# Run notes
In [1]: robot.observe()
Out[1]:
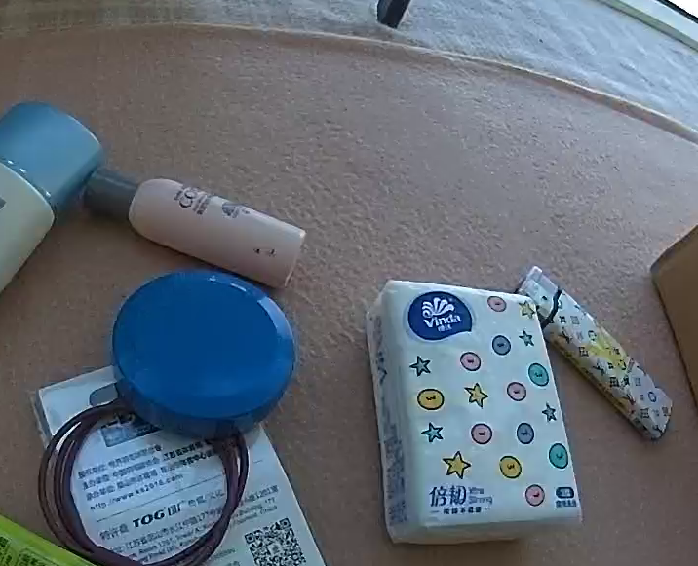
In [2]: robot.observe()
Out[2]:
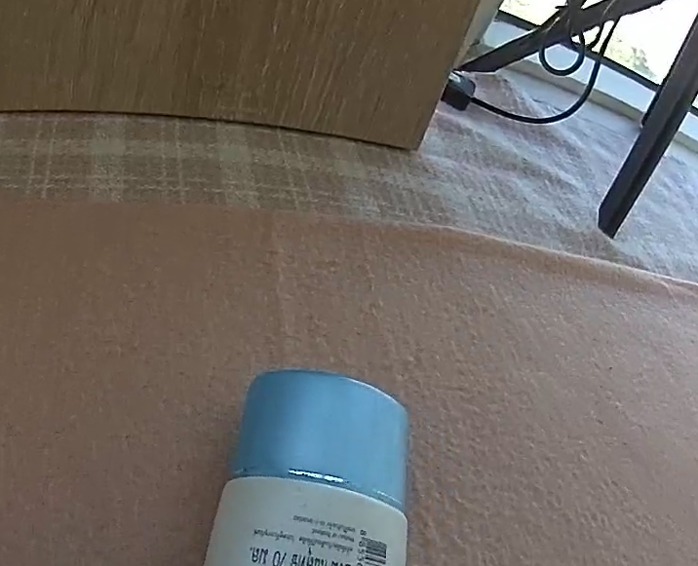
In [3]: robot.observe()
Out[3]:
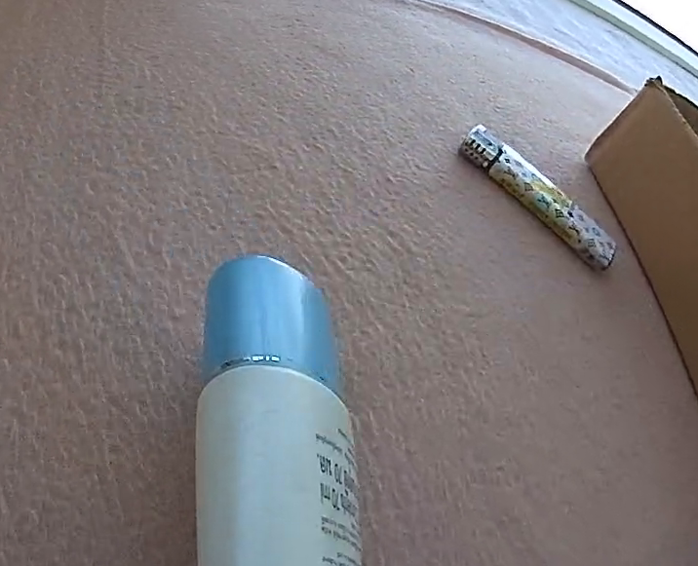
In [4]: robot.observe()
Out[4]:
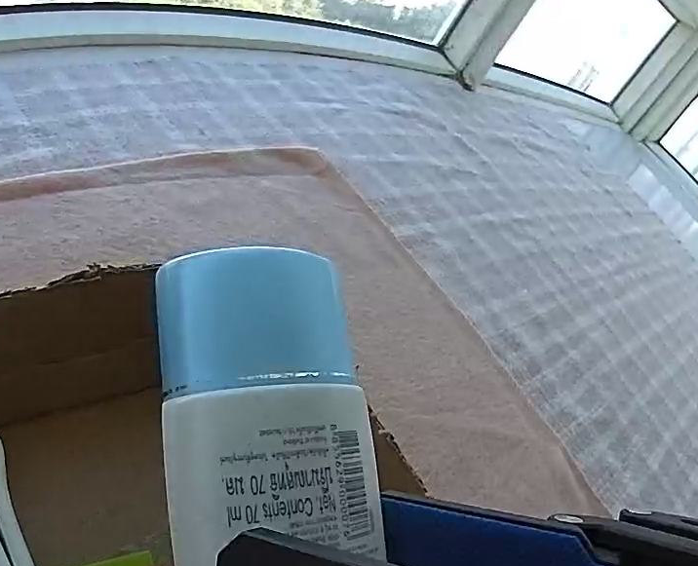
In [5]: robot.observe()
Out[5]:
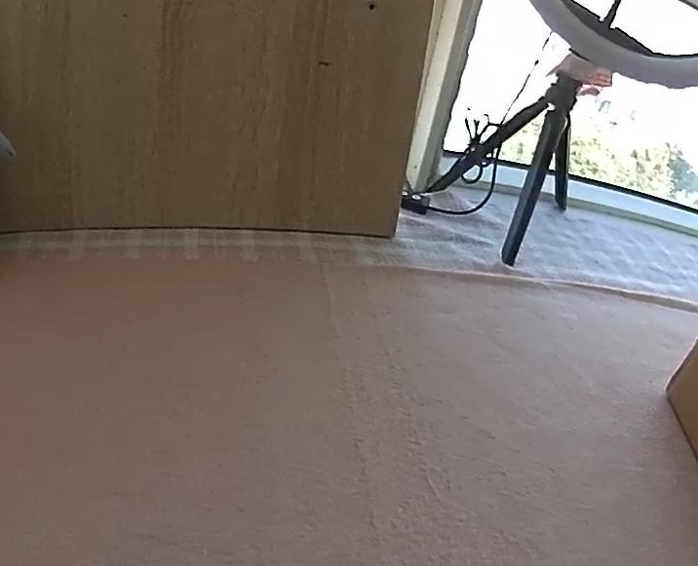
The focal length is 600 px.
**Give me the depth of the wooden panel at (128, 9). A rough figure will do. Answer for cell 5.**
424 millimetres

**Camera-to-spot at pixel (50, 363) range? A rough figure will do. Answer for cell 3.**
133 millimetres

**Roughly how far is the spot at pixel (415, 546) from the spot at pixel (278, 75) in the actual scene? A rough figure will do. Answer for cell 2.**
184 millimetres

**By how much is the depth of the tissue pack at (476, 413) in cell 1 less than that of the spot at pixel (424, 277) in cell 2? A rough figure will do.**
63 millimetres

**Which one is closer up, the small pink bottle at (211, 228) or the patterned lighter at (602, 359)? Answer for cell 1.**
The small pink bottle

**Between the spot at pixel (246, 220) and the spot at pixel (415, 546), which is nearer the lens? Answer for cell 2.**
The spot at pixel (415, 546)

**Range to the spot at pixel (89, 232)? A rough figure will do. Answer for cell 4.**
290 millimetres

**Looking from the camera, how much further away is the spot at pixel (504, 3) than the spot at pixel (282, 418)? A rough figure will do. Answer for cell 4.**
621 millimetres

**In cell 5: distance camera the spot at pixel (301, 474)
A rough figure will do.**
327 millimetres

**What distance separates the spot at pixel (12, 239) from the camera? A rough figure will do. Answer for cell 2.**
172 millimetres

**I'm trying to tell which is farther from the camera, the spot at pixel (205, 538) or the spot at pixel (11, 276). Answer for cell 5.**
The spot at pixel (11, 276)

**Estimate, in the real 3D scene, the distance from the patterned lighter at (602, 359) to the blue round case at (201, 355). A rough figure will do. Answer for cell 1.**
151 millimetres

